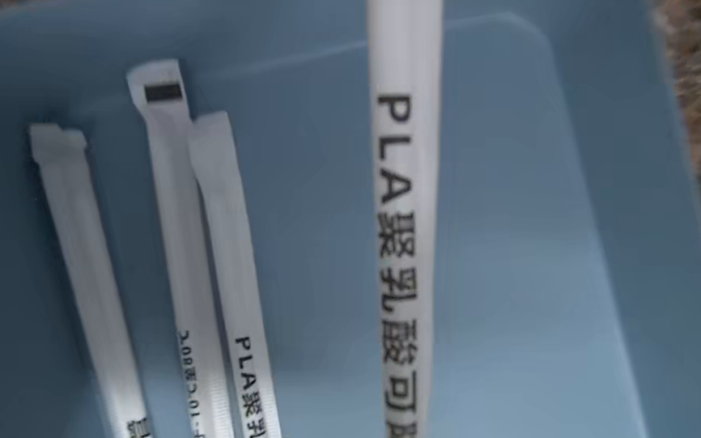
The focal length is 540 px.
The distance between the camera and the spot at pixel 238,239 comes out to 0.170 m.
In the real scene, the shallow light-blue plastic storage box @ 570,347 and the spot at pixel 21,180 are separated by 0.174 m, point to point.
The segment joining the spot at pixel 300,296 and the spot at pixel 307,57 has a length of 0.071 m.
From the lens, the shallow light-blue plastic storage box @ 570,347 is about 0.177 m away.
The spot at pixel 489,57 lies at a distance from the spot at pixel 238,239 of about 0.101 m.
